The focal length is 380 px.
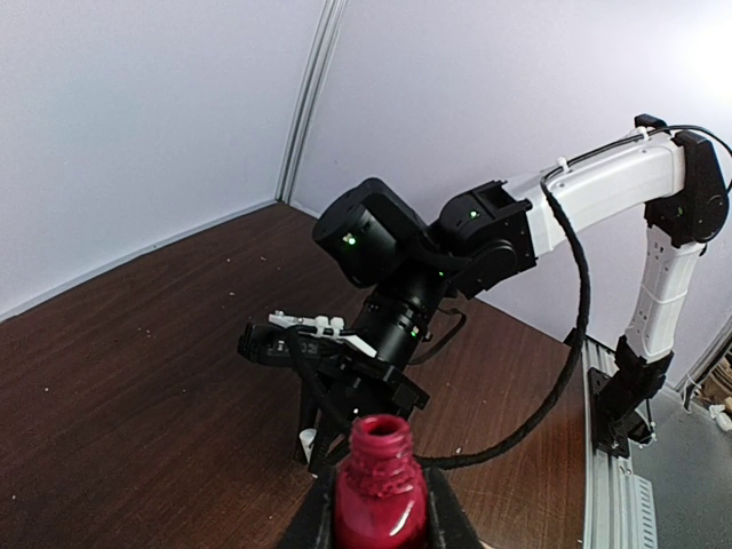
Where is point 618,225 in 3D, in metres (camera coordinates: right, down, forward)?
(0.461, -0.115, 0.628)

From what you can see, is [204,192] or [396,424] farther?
[204,192]

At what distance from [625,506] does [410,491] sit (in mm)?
505

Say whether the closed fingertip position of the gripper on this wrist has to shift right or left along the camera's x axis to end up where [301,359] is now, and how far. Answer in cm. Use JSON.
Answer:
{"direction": "left", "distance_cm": 4.9}

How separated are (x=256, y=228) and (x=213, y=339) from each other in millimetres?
311

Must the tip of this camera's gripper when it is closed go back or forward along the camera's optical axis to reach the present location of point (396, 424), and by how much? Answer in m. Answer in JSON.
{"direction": "back", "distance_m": 0.018}

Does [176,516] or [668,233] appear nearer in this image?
[176,516]

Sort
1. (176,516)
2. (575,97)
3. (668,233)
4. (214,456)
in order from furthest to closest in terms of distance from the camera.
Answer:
(575,97)
(668,233)
(214,456)
(176,516)

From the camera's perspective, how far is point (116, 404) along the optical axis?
1.024 feet

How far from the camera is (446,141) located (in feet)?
2.28

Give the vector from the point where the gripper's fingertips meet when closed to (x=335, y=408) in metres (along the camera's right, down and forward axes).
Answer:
(-0.030, 0.037, 0.181)

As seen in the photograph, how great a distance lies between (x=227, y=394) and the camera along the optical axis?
1.238 ft

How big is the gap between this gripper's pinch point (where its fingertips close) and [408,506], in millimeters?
26

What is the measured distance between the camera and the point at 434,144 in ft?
2.32

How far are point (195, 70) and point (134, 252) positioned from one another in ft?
0.98

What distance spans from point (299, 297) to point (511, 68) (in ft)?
1.79

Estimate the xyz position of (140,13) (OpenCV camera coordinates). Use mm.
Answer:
(-298, -346, 340)

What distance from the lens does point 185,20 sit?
40.8cm

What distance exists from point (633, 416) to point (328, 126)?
32.12 inches

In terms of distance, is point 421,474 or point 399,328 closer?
point 421,474

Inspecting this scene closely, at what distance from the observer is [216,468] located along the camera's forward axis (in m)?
0.30

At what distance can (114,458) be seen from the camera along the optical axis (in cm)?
26.9

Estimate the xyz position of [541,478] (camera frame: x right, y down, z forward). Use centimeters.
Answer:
(20.0, 23.1, 39.6)

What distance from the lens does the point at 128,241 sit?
51.4 centimetres

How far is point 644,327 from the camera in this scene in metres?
0.42

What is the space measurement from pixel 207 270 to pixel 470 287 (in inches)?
16.08

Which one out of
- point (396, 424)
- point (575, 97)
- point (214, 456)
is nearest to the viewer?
point (396, 424)
